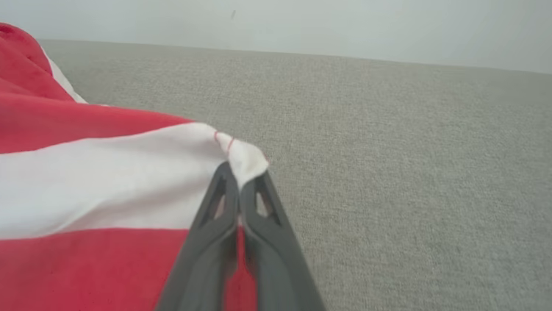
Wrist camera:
> Find the depth of the spot at pixel (x=406, y=9). Use millimetres. Answer in a sentence.
It's roughly 509 millimetres from the lens.
> What's the depth of the spot at pixel (x=402, y=51) in this frame? Use millimetres. Answer in a sentence.
Its depth is about 545 millimetres.
> Would you say the spot at pixel (x=267, y=10) is behind the spot at pixel (x=392, y=247), depth-wise, from the camera's view?
Yes
> Which is the more faraway one, the spot at pixel (x=462, y=185) or the spot at pixel (x=239, y=29)? Answer in a sentence.
It would be the spot at pixel (x=239, y=29).
> Can you tell how far the spot at pixel (x=77, y=34) is from the camera? Use millimetres. Answer in a sentence.
The camera is 583 millimetres from the spot at pixel (x=77, y=34).
